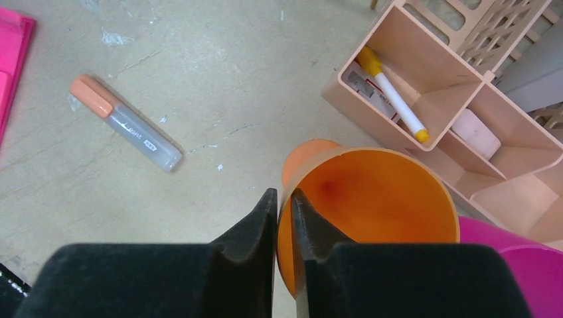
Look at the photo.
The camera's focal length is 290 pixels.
Need to know how long the orange cap seen at (x=90, y=93) is before moving on. Use a full sentence. The length of the orange cap seen at (x=90, y=93) is about 0.043 m.
How far into the scene is the magenta cup seen at (x=534, y=261), counting from the camera? Use a full sentence. The estimated depth of the magenta cup seen at (x=534, y=261) from the camera is 0.143 m.
How about the orange cap seen at (x=90, y=93), does it exceed 0.01 m across? Yes or no? Yes
At what distance from the camera does the orange cap seen at (x=90, y=93) appear? Use a full sentence. In camera coordinates, the orange cap seen at (x=90, y=93) has a depth of 0.258 m.
